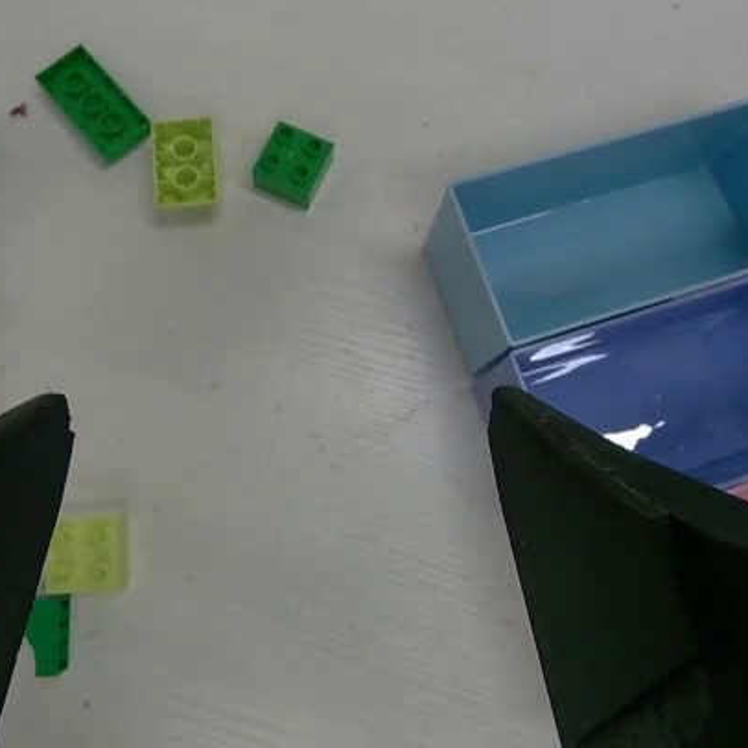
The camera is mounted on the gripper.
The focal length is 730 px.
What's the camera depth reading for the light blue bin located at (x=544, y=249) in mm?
Roughly 367 mm.
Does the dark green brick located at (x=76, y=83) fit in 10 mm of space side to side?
no
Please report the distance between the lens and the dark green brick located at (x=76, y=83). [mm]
About 388 mm from the camera.
